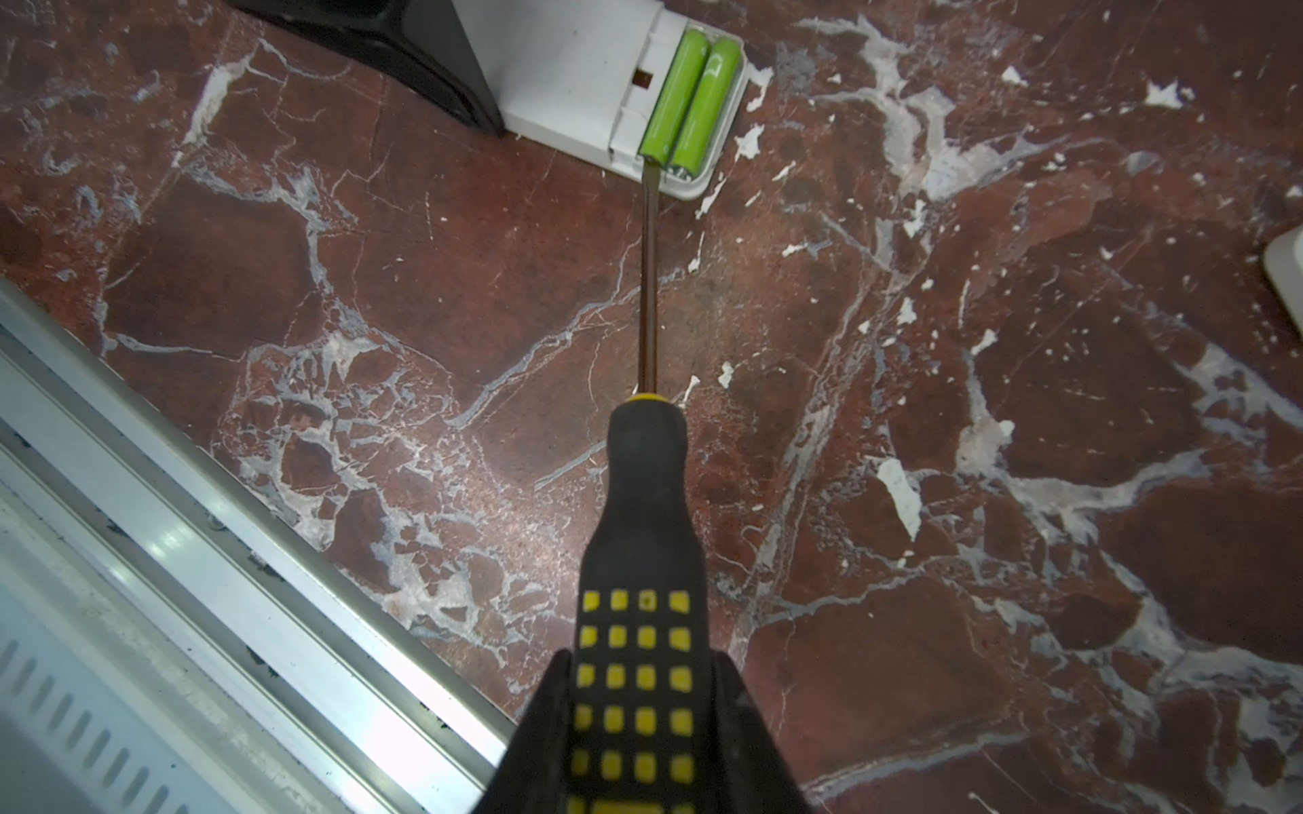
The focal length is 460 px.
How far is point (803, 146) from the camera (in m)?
0.171
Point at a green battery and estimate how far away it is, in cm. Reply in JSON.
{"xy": [726, 55], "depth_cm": 15.9}
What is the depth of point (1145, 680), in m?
0.156
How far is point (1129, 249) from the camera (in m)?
0.160
